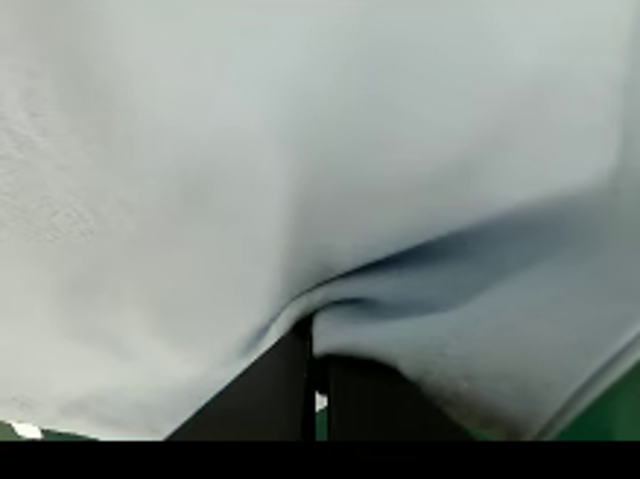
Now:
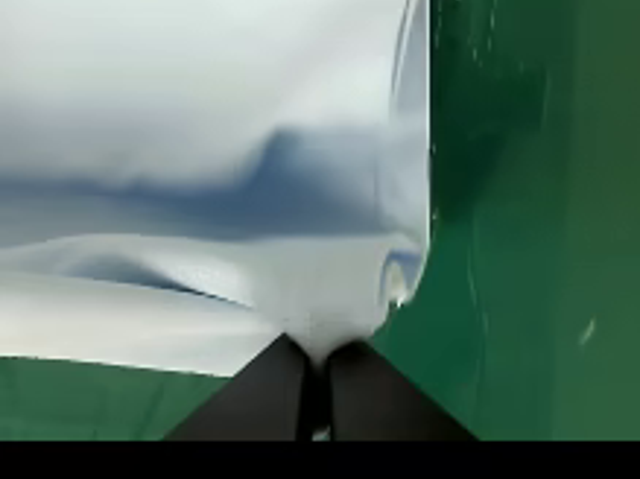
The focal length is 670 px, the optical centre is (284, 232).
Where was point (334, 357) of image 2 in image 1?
on the gripper
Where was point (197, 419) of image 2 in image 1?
on the gripper
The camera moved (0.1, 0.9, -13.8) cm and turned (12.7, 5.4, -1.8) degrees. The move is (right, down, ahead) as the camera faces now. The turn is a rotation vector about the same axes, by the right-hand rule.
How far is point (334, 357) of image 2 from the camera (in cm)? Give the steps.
Same point in image 1: it moves with the camera, so can't triangulate
Depth ~ 14.1 cm
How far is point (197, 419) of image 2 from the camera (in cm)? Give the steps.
Same point in image 1: it moves with the camera, so can't triangulate
Depth ~ 11.2 cm
